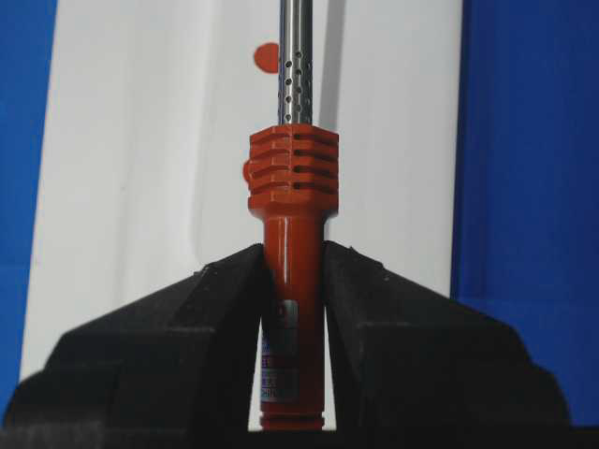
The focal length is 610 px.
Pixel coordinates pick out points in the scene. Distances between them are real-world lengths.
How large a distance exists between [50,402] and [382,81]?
1.004 ft

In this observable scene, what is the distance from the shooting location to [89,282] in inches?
12.17

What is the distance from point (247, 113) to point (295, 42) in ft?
0.54

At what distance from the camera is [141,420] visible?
0.223ft

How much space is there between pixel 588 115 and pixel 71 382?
0.37 m

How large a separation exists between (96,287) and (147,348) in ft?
0.81

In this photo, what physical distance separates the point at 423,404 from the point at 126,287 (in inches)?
10.25

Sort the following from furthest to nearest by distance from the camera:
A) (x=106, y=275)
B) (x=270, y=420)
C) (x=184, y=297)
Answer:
(x=106, y=275) > (x=270, y=420) > (x=184, y=297)

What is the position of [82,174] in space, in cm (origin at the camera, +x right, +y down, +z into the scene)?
(-11.0, -3.0, 31.4)

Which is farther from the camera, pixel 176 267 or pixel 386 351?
pixel 176 267

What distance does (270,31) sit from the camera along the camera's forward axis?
0.33 metres

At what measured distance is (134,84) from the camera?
0.32 m

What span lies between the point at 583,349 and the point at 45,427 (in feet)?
1.16

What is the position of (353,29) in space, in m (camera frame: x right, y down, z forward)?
(0.033, -0.116, 0.347)

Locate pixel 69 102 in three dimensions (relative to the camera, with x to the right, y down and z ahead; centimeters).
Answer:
(-11.8, -6.8, 31.7)

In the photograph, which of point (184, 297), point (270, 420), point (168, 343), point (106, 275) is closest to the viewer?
point (168, 343)

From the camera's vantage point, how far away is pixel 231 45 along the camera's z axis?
1.075 ft

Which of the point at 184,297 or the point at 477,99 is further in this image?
the point at 477,99

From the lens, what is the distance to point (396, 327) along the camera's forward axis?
8.4 cm

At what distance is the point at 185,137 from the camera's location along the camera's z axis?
0.32 metres

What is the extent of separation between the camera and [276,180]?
153 mm

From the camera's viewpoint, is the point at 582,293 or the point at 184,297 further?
the point at 582,293

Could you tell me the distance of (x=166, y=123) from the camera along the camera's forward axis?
1.061 feet
